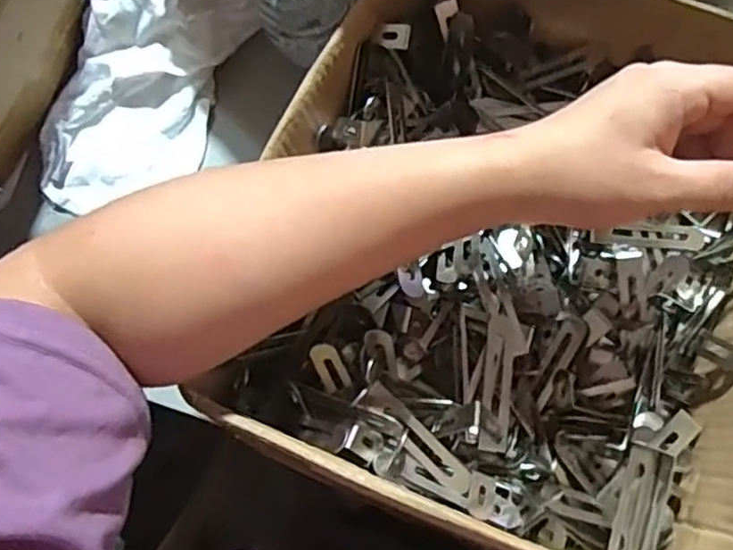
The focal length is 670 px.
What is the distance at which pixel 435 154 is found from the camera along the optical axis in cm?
29.4

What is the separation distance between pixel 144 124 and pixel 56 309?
0.26 m

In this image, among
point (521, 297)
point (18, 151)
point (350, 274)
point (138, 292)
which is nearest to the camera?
point (138, 292)

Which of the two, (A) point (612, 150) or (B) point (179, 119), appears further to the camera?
(B) point (179, 119)

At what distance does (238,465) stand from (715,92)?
73.2 centimetres

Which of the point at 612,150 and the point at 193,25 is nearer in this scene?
the point at 612,150

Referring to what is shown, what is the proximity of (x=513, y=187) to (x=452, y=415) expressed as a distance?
139mm

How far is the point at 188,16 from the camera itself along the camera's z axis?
0.48m

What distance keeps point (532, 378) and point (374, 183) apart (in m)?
0.17

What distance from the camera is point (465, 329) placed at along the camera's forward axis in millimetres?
375

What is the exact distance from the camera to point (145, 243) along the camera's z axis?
0.28 m

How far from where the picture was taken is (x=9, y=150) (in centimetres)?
46.9

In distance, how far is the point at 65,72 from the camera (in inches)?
19.71

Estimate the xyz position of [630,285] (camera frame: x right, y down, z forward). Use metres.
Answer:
(0.164, 0.006, 0.414)

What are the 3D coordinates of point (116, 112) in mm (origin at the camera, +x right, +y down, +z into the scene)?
(-184, -120, 495)

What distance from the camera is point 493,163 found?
0.29 metres

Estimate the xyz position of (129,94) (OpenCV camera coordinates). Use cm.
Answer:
(-17.3, -13.3, 49.1)

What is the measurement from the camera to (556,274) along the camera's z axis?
42.4cm

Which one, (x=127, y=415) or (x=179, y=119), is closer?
(x=127, y=415)

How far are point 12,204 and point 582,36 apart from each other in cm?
42.2

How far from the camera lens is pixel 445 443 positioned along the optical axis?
362 millimetres

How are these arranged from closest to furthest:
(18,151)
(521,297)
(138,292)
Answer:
1. (138,292)
2. (521,297)
3. (18,151)

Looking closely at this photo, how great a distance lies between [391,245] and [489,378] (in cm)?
11.1
